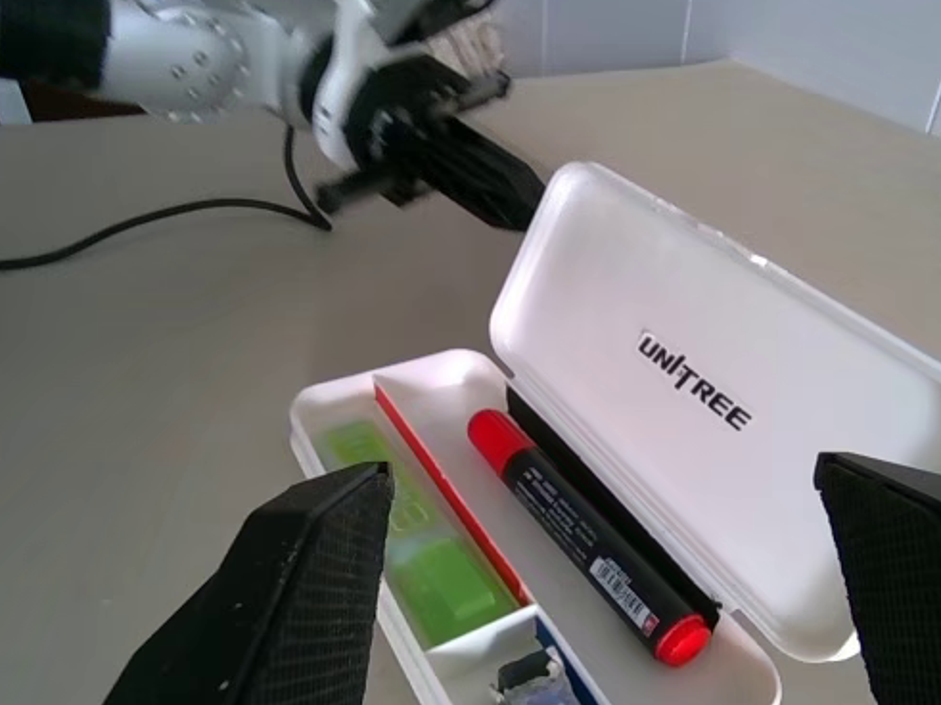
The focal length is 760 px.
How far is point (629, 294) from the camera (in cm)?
28.1
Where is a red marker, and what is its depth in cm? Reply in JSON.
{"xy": [662, 621], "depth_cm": 23.4}
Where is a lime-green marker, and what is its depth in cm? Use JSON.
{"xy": [449, 592], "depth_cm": 25.0}
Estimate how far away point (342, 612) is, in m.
0.081
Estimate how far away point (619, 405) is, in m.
0.274
